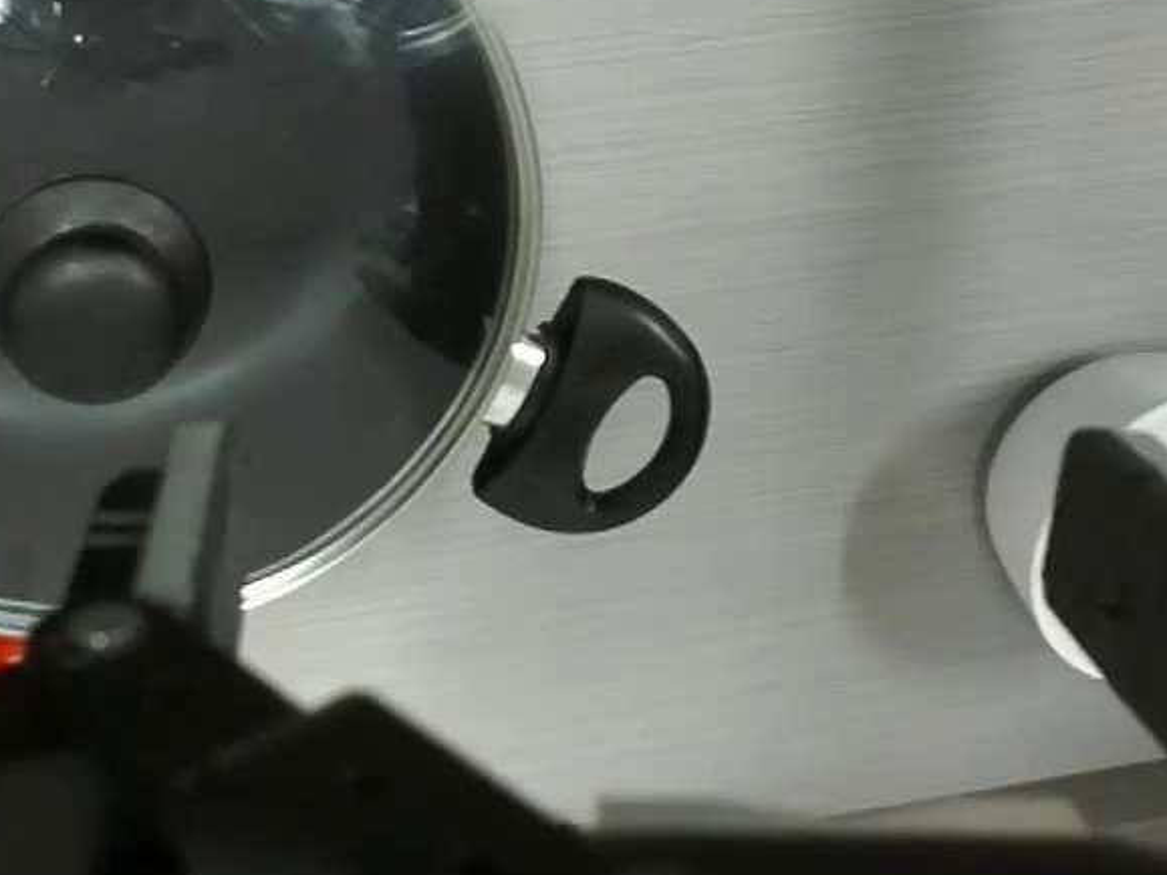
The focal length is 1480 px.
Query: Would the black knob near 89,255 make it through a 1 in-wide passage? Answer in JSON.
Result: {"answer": false}
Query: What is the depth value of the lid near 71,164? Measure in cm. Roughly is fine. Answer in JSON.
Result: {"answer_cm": 38}
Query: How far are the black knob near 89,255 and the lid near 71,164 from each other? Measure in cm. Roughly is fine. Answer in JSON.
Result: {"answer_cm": 3}
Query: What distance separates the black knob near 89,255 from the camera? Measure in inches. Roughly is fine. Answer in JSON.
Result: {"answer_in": 14}
